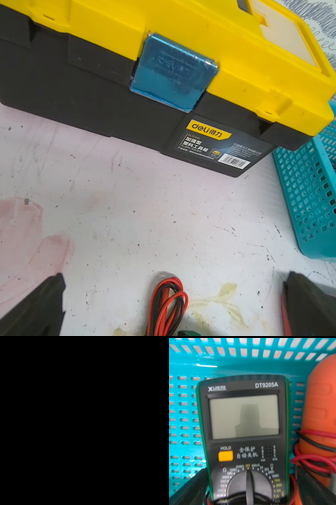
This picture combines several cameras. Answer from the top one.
Q1. Is the yellow-lidded black toolbox located at x=135, y=44 inside 30 cm of the manipulator's finger tips?
A1. yes

